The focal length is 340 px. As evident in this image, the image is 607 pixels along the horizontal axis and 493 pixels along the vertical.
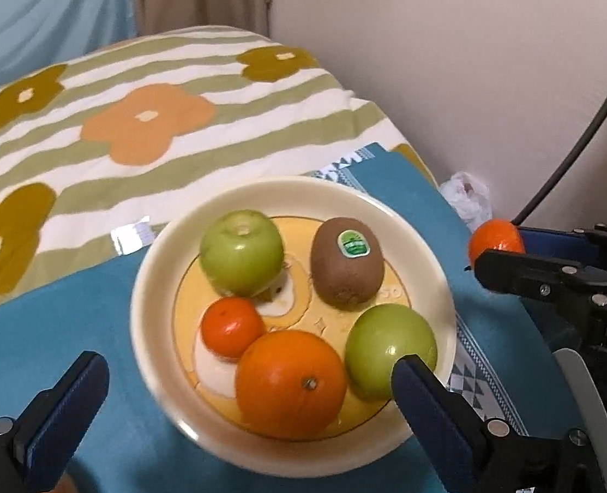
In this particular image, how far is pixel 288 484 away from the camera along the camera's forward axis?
0.158m

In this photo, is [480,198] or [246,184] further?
[480,198]

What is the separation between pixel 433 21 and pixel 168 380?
0.883 metres

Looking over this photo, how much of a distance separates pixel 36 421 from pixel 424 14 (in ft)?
3.081

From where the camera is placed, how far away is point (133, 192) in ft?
1.681

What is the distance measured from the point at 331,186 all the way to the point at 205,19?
1.282 meters

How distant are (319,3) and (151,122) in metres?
0.722

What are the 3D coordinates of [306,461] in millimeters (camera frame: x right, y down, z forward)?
(5, 106, 143)

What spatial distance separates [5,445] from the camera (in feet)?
0.141

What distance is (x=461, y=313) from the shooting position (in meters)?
0.241

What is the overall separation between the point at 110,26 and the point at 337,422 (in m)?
1.492

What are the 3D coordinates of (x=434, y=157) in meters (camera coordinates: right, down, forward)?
(0.365, -0.241, 0.851)

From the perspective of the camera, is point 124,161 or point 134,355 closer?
point 134,355

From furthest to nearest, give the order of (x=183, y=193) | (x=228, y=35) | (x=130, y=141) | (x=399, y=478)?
(x=228, y=35) > (x=130, y=141) > (x=183, y=193) > (x=399, y=478)

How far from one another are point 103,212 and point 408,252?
18.48 inches

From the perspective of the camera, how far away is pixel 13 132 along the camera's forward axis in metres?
0.557

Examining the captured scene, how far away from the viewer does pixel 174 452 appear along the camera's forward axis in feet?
0.514

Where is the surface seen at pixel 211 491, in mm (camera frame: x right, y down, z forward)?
(-47, 139, 148)

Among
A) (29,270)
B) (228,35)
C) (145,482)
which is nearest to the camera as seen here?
(145,482)

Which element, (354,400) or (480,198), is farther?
(480,198)

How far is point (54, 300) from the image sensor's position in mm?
198

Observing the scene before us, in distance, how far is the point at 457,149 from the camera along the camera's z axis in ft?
2.547

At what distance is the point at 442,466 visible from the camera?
71mm
